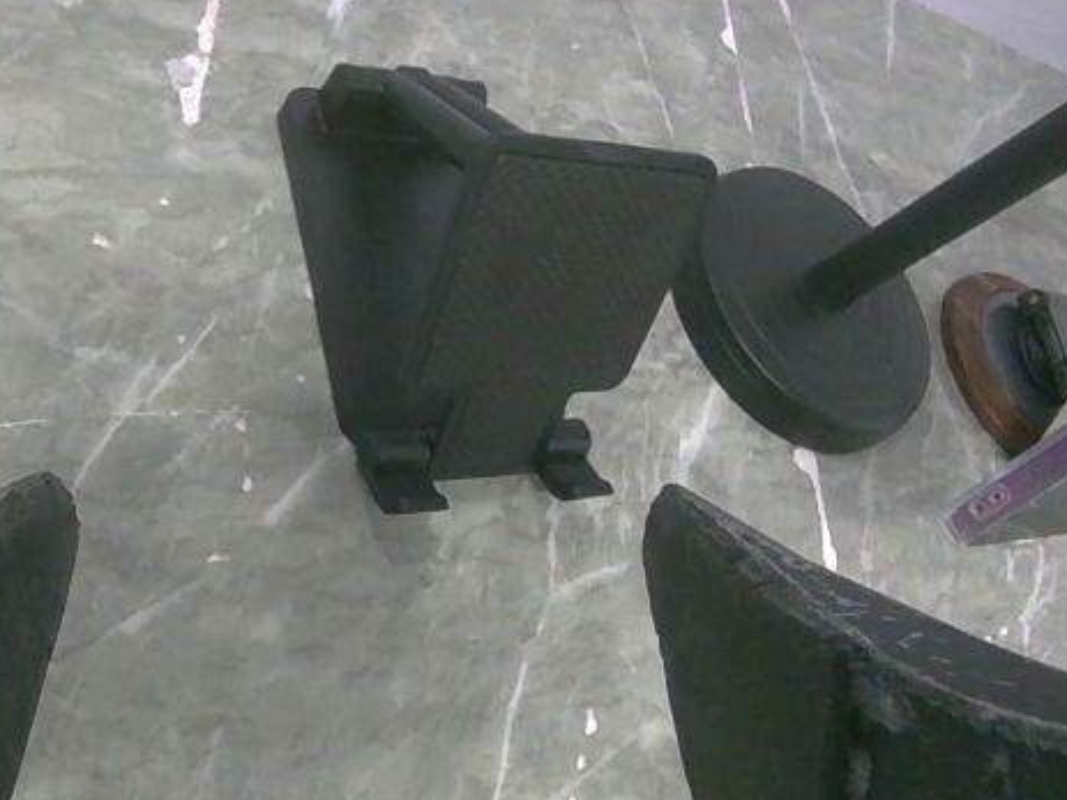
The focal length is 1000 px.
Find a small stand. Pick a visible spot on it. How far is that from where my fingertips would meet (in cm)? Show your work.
Where the fingertips would meet: at (355, 501), depth ≈ 14.9 cm
Small stand: at (496, 238), depth ≈ 22.1 cm
Forward = object depth - fingertip depth = 22.1 - 14.9 = 7.2 cm
Right of the fingertips ≈ 2.8 cm
Down from the fingertips ≈ -5.0 cm
Total distance = √(forward² + right² + down²) = √(7.2² + 2.8² + (-5.0)²) = 9.2 cm
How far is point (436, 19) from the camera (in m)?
0.354
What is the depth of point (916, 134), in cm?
46.5
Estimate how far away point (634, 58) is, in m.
0.394
